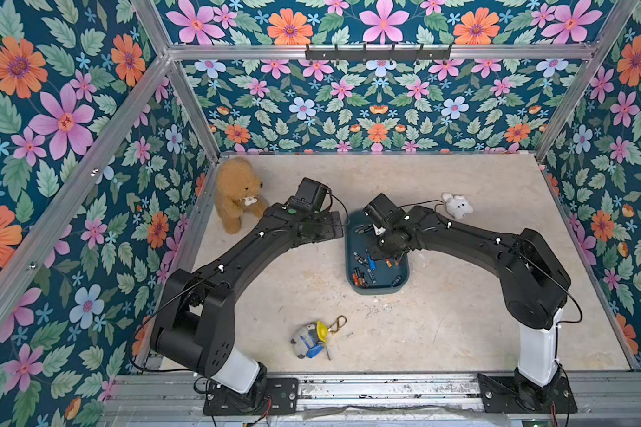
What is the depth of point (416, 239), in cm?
65.9
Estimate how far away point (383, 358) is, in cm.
80.9
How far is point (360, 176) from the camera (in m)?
1.167
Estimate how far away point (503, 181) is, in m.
1.153
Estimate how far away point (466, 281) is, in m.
0.929
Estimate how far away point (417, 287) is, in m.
0.917
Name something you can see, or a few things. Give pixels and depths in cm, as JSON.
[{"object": "keychain toy with yellow cap", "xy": [309, 339], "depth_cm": 79.1}]
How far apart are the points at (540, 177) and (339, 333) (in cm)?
85.4
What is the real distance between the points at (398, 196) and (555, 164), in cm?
57.2
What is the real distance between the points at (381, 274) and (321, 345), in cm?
23.7
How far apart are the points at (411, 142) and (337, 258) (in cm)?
51.9
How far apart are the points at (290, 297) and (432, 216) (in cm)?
47.0
